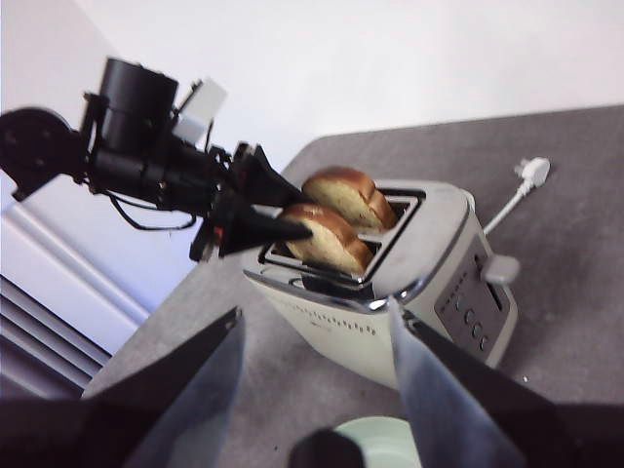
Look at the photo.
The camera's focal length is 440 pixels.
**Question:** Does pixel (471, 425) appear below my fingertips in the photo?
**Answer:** Yes.

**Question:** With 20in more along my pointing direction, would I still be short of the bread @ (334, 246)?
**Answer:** No.

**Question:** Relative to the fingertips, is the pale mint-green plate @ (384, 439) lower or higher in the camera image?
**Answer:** In the camera image, the pale mint-green plate @ (384, 439) appears lower than the fingertips.

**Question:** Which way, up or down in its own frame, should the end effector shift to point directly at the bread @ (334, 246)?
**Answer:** In the tool frame, pointing straight at the bread @ (334, 246) requires the gripper to move down.

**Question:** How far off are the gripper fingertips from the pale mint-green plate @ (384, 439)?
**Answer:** The fingertips are 37.7cm from the pale mint-green plate @ (384, 439).

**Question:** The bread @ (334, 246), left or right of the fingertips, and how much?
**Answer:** Estimate: 1.3cm to the right.

